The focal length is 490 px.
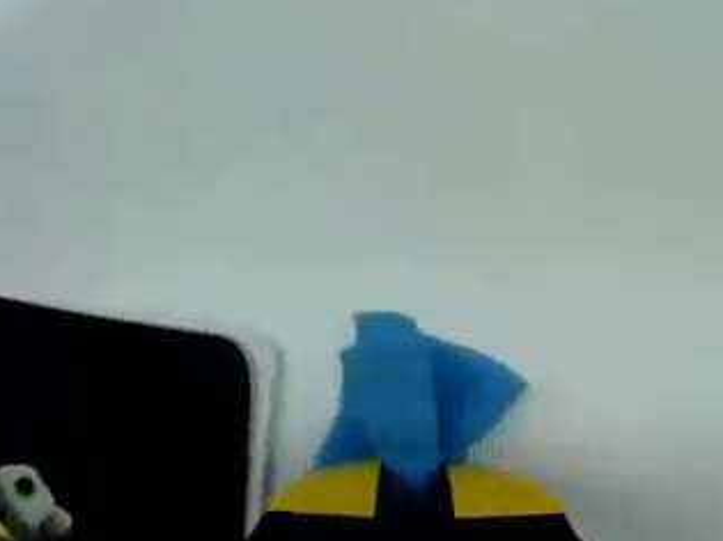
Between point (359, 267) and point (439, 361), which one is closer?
point (439, 361)

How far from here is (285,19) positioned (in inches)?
8.36

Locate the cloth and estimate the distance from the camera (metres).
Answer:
[409, 397], 0.110 metres

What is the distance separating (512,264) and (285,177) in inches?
3.60

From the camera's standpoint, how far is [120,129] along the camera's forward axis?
222mm

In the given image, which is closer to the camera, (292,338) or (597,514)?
(597,514)

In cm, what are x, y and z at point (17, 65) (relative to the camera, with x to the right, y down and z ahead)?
(-28.5, -16.1, 29.5)

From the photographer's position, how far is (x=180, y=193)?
19.6cm

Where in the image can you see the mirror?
[99, 432]

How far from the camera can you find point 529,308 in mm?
146

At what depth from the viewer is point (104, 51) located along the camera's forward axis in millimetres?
253

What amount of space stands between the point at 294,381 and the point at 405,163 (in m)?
0.086

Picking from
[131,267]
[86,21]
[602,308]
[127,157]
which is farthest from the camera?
[86,21]

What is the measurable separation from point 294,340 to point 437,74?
0.379 ft

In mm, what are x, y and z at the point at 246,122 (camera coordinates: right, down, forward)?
(-50, -63, 198)

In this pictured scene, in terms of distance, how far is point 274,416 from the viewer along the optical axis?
6.18 inches

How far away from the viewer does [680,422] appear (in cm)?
12.2

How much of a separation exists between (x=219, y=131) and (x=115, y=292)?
8.4 cm

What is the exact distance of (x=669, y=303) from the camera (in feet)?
0.436
